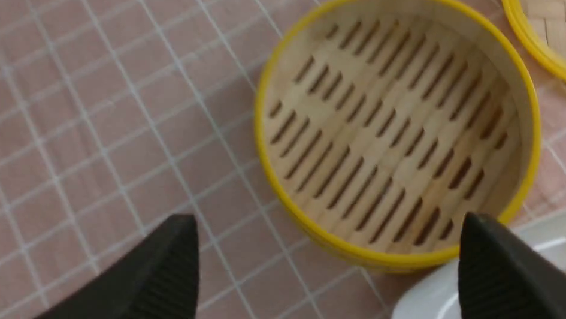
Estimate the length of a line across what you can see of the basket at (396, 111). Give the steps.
Physical size ≈ 21.9 cm
Opposite edges: (282, 202), (513, 48)
Size in pixels = √((513 − 282)² + (202 − 48)²) = 278 px
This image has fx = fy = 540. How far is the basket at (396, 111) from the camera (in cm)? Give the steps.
Distance from the camera = focal length × physical size ÷ size in pixels = 540 × 21.9 ÷ 278 = 42.5 cm
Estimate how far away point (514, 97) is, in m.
0.447
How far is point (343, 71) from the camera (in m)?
0.469
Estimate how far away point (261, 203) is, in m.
0.463
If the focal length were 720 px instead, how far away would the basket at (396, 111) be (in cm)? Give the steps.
Distance from the camera = focal length × physical size ÷ size in pixels = 720 × 21.9 ÷ 278 = 56.7 cm
